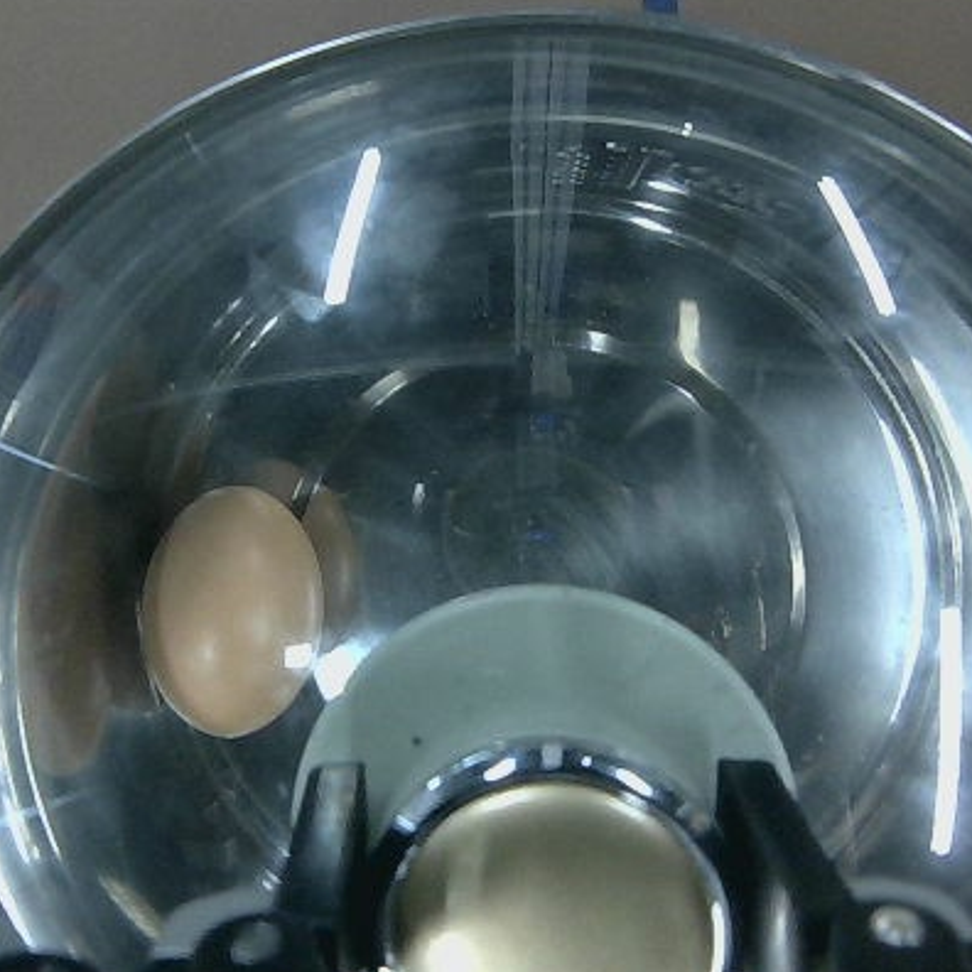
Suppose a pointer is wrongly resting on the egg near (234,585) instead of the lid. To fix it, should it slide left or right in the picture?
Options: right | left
right
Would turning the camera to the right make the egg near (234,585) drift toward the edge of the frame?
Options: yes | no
yes
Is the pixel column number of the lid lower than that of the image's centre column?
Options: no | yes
no
